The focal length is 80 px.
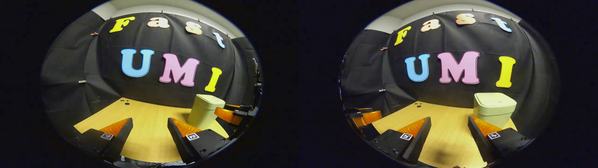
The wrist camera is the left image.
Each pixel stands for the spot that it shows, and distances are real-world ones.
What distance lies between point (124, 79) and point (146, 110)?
41.9cm

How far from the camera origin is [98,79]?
0.71 meters

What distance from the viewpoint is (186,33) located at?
51.2cm

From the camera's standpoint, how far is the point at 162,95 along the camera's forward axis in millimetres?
743

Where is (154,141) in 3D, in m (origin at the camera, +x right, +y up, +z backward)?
(0.026, -0.360, -0.311)

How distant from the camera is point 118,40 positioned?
2.015 feet

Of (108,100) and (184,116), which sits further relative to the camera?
(108,100)

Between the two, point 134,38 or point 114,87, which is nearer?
point 134,38

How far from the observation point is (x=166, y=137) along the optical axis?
0.36 meters

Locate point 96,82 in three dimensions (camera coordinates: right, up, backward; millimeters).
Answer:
(-612, 52, -694)

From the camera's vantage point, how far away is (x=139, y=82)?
0.74m

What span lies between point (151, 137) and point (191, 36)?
1034 millimetres

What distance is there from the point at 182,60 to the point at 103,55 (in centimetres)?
85.4

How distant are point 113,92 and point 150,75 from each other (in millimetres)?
485

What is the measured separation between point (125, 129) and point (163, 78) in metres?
0.63

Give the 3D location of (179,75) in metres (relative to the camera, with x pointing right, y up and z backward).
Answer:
(0.271, 0.119, -0.655)

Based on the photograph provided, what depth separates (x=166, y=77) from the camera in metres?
0.68

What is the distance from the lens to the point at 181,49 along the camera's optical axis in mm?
581

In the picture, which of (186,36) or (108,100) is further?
(108,100)

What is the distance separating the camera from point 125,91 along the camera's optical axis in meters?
0.80

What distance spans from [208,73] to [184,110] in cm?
51.6
